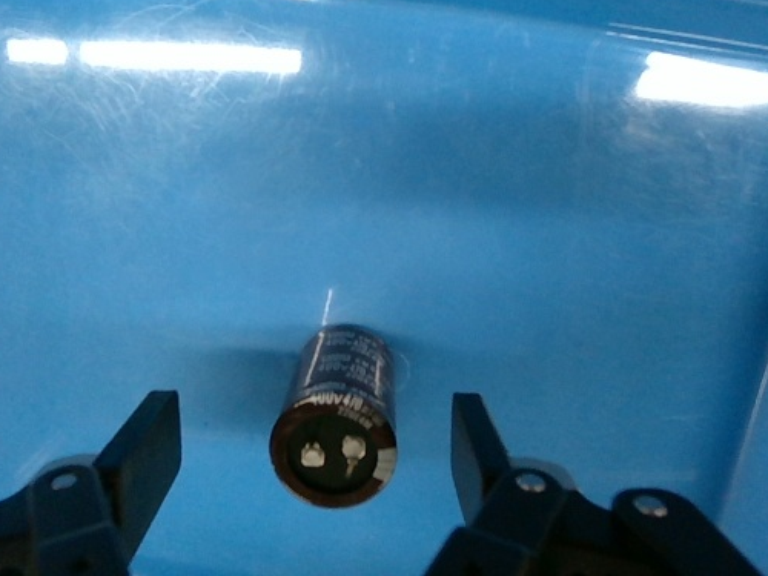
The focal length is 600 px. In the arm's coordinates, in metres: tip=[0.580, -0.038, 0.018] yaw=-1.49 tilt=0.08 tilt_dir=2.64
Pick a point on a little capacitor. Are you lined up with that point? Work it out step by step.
Little capacitor: at (334, 417)
Where the gripper would land: (314, 439)
Error right in the picture ~ 0.008 m
Error up in the picture ~ 0.019 m
Picture right, in the arm's axes = (cos(yaw), sin(yaw)) = (cos(-1.49), sin(-1.49)) = (0.081, -0.997)
Picture up, in the arm's axes = (-sin(yaw), cos(yaw)) = (0.997, 0.081)
Move = error right * picture right + error up * picture up = 0.008 * (0.081, -0.997) + 0.019 * (0.997, 0.081) = (0.020, -0.006) m
New position = tip + move = (0.580, -0.038) + (0.020, -0.006) = (0.600, -0.044) m
Distance to move = sqrt(0.020**2 + (-0.006)**2) = 0.021 m
Lined up (within 0.02 m)? 0.021 >= 0.02, so no
